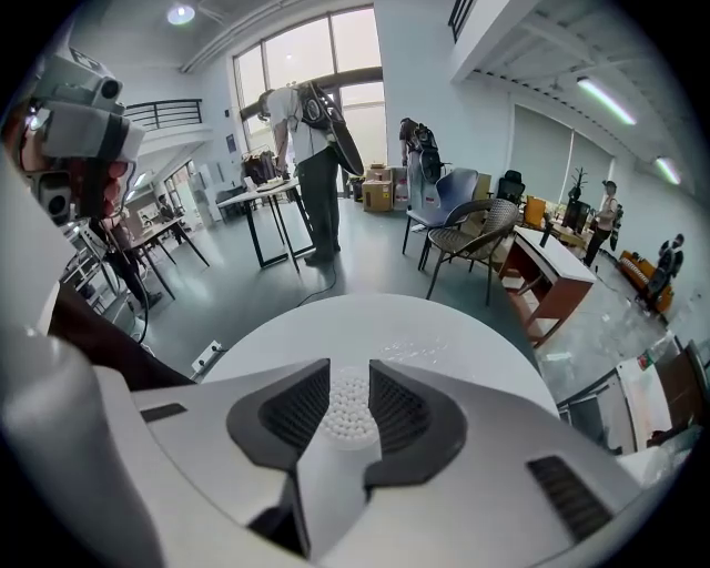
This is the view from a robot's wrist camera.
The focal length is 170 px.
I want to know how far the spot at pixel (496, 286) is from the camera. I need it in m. Close to 1.197 metres.
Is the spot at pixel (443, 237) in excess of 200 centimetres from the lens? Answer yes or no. No.
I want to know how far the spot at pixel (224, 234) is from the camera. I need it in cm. About 283.9 centimetres from the camera.
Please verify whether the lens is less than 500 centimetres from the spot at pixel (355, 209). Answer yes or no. Yes.
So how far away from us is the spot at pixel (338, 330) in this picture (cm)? Around 24.6 centimetres.
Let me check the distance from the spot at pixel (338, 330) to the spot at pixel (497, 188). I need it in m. That's roughly 4.141 metres.
